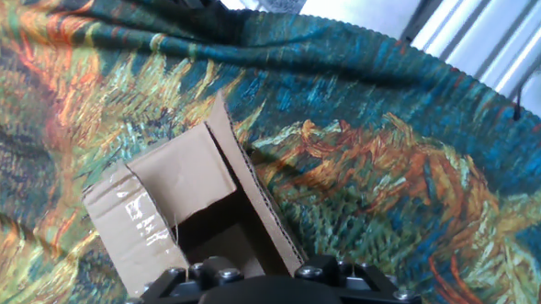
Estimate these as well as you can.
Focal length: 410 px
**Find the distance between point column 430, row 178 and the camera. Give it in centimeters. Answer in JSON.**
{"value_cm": 42.5}

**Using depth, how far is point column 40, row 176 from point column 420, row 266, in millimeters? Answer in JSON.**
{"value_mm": 416}

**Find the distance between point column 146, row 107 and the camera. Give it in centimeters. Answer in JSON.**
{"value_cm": 45.8}

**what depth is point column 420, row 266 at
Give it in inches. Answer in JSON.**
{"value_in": 16.5}

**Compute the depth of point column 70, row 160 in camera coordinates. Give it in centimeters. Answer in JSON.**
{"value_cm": 46.3}

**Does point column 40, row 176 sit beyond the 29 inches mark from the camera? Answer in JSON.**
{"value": false}

